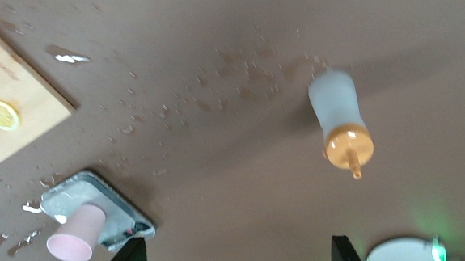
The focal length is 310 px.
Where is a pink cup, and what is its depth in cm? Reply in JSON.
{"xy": [73, 242], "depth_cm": 54.5}
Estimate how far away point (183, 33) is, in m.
0.453
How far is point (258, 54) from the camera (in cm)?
46.5
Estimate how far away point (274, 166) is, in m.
0.581
